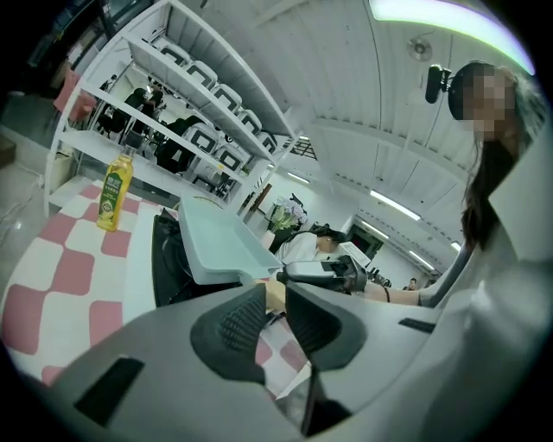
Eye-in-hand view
Distance, pixel <386, 199> to pixel <384, 241> in metres?

~2.92 m

Of pixel <356, 188> and pixel <384, 241>, which sits deeper in the scene?

pixel <384, 241>

Pixel <345, 218> or pixel <314, 188>, farther from camera?

pixel <314, 188>

Estimate the camera's range to pixel <248, 118>. Give it in metres.

~1.10 m

what is distance of pixel <340, 110> to the camera
Give it in metres.

~1.62 m

Depth of pixel <386, 199> from the viewer in metres?

~2.28 m

